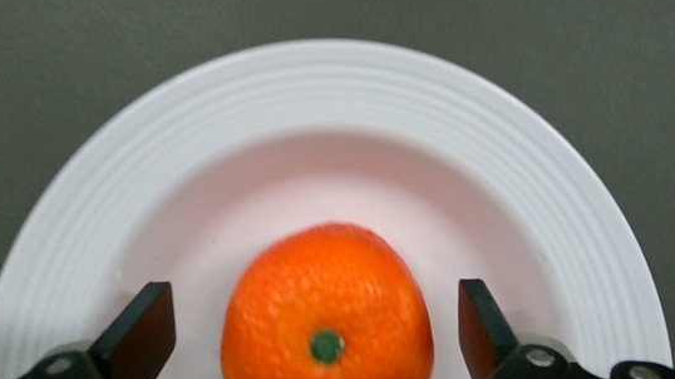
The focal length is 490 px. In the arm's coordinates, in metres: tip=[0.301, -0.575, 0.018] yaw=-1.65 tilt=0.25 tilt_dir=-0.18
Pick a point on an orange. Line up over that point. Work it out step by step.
Orange: pixel (326, 333)
Where the gripper would land: (318, 312)
Offset right in the picture ≈ 0.004 m
Offset up in the picture ≈ 0.001 m
Picture right, in the arm's axes = (cos(yaw), sin(yaw)) = (cos(-1.65), sin(-1.65)) = (-0.079, -0.997)
Picture up, in the arm's axes = (-sin(yaw), cos(yaw)) = (0.997, -0.079)
Move = offset right × picture right + offset up × picture up = 0.004 × (-0.079, -0.997) + 0.001 × (0.997, -0.079) = (0.001, -0.004) m
Target = tip + move = (0.301, -0.575) + (0.001, -0.004) = (0.302, -0.579) m
Length of the move = √(0.001² + (-0.004)²) = 0.004 m
Already lined up (within 0.02 m)? 0.004 < 0.02, so yes
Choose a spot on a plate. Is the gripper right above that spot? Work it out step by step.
Plate: pixel (274, 141)
Where the gripper would land: (318, 312)
Offset right in the picture ≈ -0.015 m
Offset up in the picture ≈ 0.059 m
Picture right, in the arm's axes = (cos(yaw), sin(yaw)) = (cos(-1.65), sin(-1.65)) = (-0.079, -0.997)
Picture up, in the arm's axes = (-sin(yaw), cos(yaw)) = (0.997, -0.079)
Move = offset right × picture right + offset up × picture up = -0.015 × (-0.079, -0.997) + 0.059 × (0.997, -0.079) = (0.060, 0.010) m
Target = tip + move = (0.301, -0.575) + (0.060, 0.010) = (0.361, -0.565) m
Length of the move = √(0.060² + 0.010²) = 0.061 m
Lined up (within 0.02 m)? 0.061 ≥ 0.02, so no
